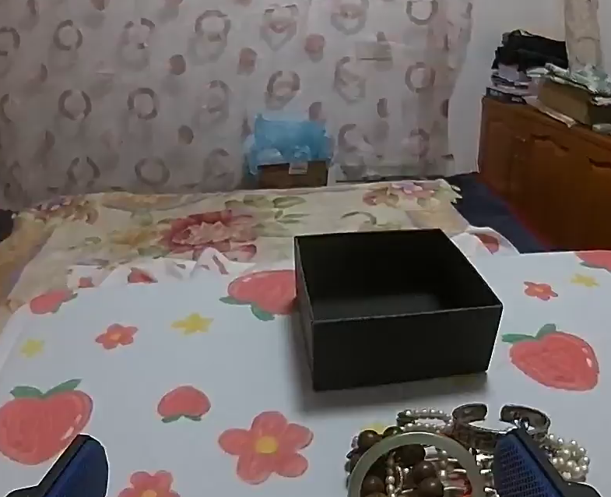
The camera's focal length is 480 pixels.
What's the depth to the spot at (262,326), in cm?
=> Estimated at 37.6 cm.
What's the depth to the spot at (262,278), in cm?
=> Estimated at 44.7 cm.
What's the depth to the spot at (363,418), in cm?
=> Estimated at 28.4 cm.
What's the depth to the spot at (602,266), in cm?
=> Estimated at 46.4 cm.
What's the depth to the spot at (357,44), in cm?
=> Estimated at 205.0 cm.
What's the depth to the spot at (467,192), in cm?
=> Estimated at 148.2 cm.
